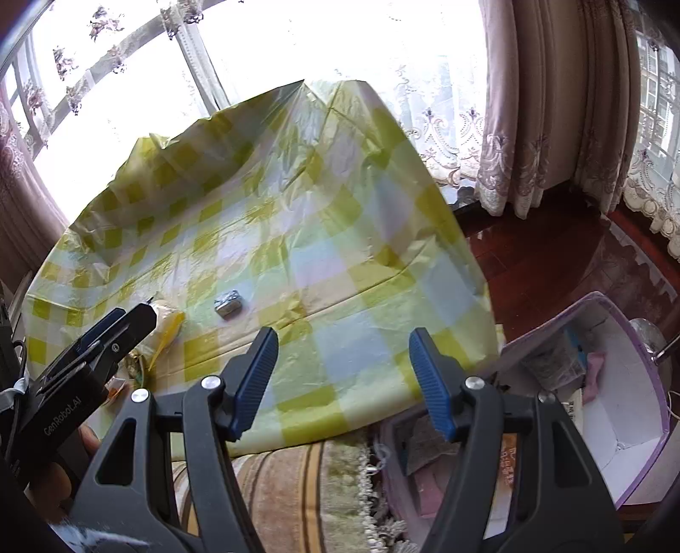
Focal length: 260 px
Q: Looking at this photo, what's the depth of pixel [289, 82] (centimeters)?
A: The camera is 49.1 cm from pixel [289, 82].
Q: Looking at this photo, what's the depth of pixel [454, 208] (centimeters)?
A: The camera is 109.7 cm from pixel [454, 208].
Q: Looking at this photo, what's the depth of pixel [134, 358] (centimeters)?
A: The camera is 23.8 cm from pixel [134, 358].
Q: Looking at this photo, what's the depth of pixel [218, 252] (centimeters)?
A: The camera is 38.0 cm from pixel [218, 252].
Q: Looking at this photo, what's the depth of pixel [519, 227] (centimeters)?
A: The camera is 102.6 cm from pixel [519, 227].
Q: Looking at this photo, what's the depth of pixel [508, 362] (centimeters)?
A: The camera is 24.4 cm from pixel [508, 362].
